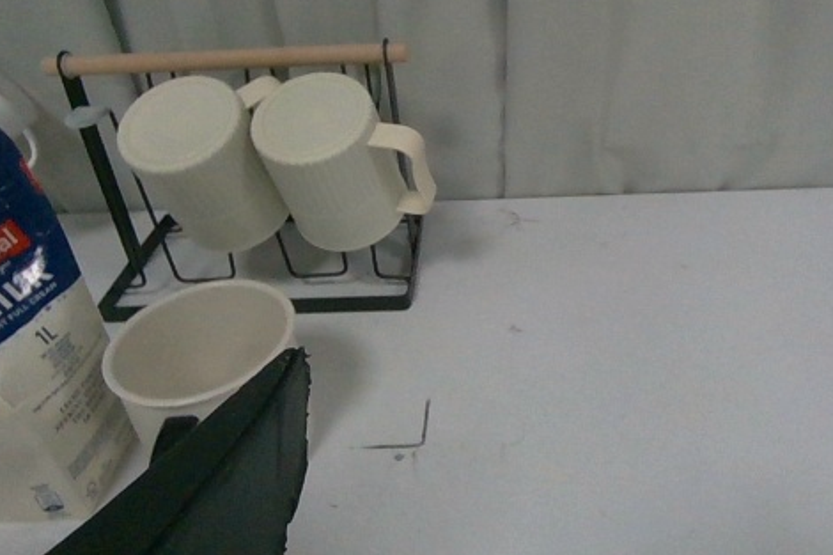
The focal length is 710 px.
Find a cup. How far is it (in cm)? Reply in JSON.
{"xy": [202, 337], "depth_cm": 40.8}
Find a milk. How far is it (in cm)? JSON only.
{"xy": [13, 330], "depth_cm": 31.6}
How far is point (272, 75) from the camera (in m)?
0.495
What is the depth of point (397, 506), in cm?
37.4
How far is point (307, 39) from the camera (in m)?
0.527
